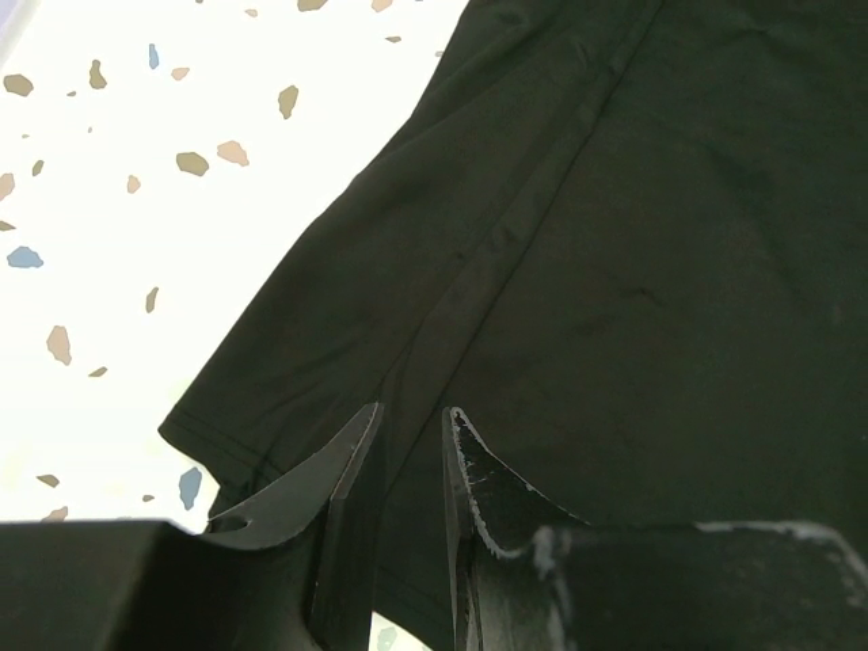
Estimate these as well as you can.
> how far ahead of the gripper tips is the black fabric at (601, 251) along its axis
around 113 mm
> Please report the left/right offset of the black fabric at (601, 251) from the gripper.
right 84 mm
